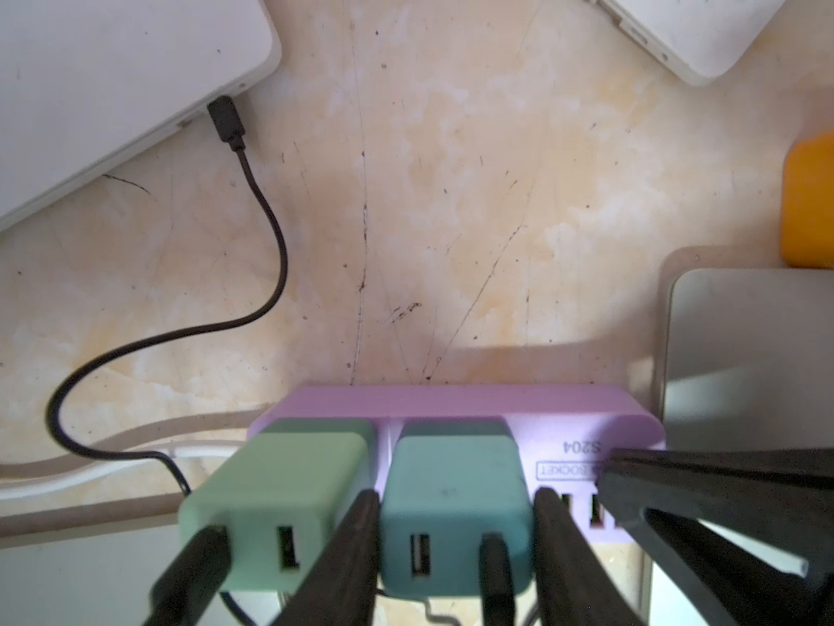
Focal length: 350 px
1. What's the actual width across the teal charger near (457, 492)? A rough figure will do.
38 mm
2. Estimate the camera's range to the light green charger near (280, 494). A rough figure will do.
93 mm
